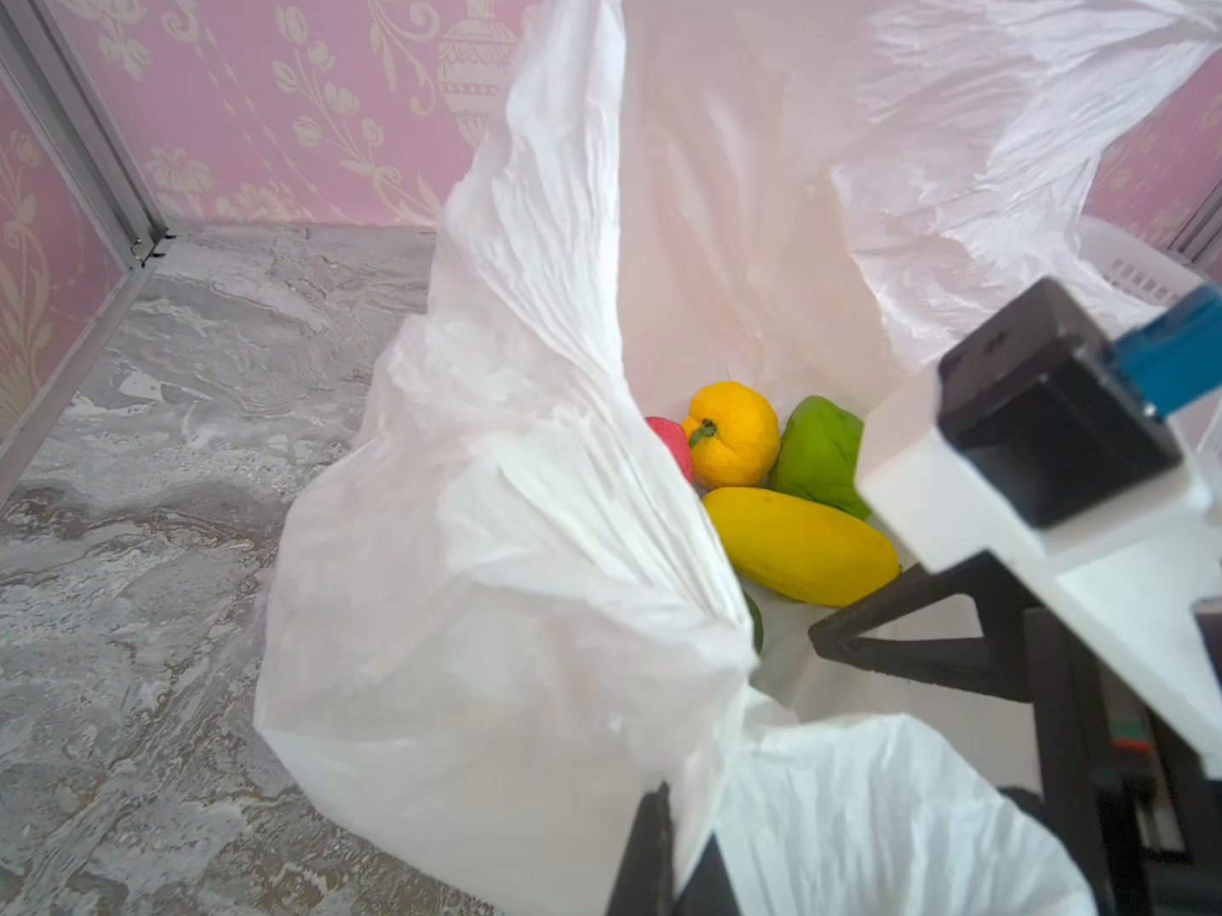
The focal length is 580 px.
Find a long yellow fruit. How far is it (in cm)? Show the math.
Location: (797, 546)
Opposite edges: (783, 594), (811, 502)
Apparent size = √((811 - 783)² + (594 - 502)²) = 96 px
Real size ≈ 5.2 cm
Depth = focal length · real size / apparent size = 580 · 5.2 / 96 = 31.4 cm
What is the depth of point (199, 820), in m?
0.25
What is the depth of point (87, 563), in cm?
31.2
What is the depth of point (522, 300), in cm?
12.2
